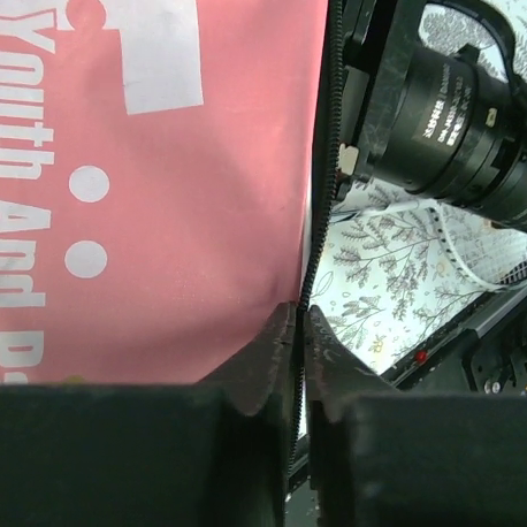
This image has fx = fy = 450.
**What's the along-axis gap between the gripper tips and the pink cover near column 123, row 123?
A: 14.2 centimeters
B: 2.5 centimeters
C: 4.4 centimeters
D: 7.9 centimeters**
C

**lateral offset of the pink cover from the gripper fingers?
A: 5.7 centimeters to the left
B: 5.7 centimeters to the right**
A

